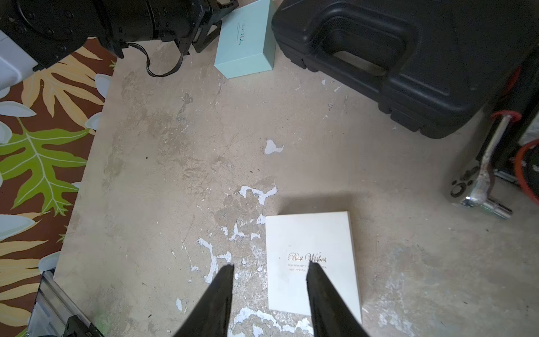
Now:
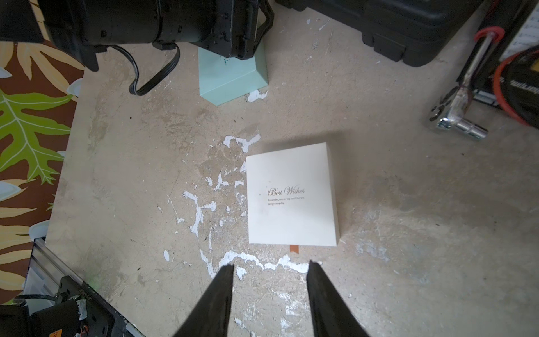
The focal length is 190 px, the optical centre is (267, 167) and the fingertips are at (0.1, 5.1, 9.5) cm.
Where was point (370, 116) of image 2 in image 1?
[389, 181]
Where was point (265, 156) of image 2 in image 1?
[285, 218]
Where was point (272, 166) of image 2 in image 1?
[293, 230]
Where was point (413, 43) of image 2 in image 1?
[433, 124]
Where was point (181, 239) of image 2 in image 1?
[195, 289]
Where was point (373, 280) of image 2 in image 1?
out of view
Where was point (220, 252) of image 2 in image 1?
[236, 307]
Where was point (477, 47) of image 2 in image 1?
[495, 127]
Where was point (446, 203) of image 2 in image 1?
[473, 280]
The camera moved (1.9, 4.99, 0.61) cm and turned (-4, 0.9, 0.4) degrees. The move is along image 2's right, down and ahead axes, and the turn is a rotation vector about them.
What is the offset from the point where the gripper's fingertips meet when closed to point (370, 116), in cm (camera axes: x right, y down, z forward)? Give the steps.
Match in image 1: (389, 181)
Lens distortion: small, but non-square pixels can throw off triangulation
Depth by eye ≈ 20.4 cm
Right of the camera ≈ 11.1 cm
Down from the camera ≈ -5.2 cm
From the fingertips = (right, down, depth) - fingertips = (11.1, -5.2, 20.4) - (0.1, 5.1, 9.5) = (11.0, -10.3, 10.9) cm
Is that point where the fingertips would close? no
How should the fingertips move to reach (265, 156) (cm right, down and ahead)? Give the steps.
Match in image 1: (285, 218)
Lens distortion: small, but non-square pixels can throw off triangulation
Depth by eye ≈ 21.1 cm
Right of the camera = (x - centre x) * depth / focal length = (265 - 267) * 21.1 / 190 = -0.2 cm
Down from the camera = (y - centre y) * depth / focal length = (156 - 167) * 21.1 / 190 = -1.2 cm
From the fingertips = (right, down, depth) - fingertips = (-0.2, -1.2, 21.1) - (0.1, 5.1, 9.5) = (-0.3, -6.3, 11.6) cm
Is that point where the fingertips would close? no
